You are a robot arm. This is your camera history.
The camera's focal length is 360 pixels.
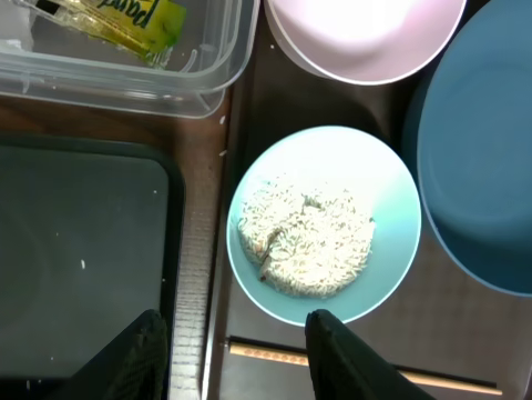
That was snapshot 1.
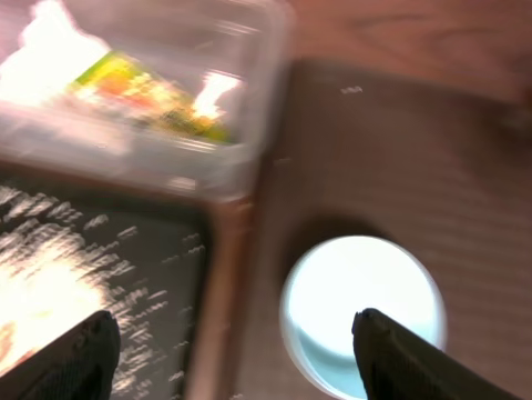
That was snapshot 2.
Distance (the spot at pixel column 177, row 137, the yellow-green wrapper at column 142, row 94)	4.5 inches.
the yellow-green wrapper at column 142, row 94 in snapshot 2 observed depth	12.4 inches.
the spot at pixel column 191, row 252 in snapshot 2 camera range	12.3 inches.
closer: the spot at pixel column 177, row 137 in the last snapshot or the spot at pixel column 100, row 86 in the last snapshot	The spot at pixel column 177, row 137 in the last snapshot.
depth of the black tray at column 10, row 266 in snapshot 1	8.6 inches.
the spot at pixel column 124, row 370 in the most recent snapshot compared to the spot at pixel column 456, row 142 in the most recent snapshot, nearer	The spot at pixel column 124, row 370 in the most recent snapshot.
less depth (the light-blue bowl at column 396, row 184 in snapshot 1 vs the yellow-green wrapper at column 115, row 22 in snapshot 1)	The yellow-green wrapper.
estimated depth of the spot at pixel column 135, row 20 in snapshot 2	13.9 inches.
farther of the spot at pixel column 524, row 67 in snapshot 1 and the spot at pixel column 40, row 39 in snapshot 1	The spot at pixel column 524, row 67 in snapshot 1.
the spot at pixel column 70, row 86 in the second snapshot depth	11.4 inches.
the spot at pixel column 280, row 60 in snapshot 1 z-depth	9.5 inches.
